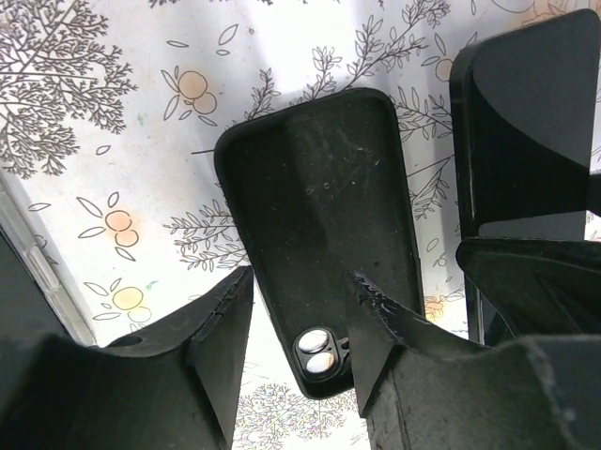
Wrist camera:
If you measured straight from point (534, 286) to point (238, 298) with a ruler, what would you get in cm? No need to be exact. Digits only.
9

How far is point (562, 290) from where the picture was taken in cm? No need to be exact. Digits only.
11

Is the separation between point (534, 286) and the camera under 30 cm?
yep

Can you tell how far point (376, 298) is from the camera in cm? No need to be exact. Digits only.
11

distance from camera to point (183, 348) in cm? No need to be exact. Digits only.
7

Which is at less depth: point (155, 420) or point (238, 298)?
point (155, 420)

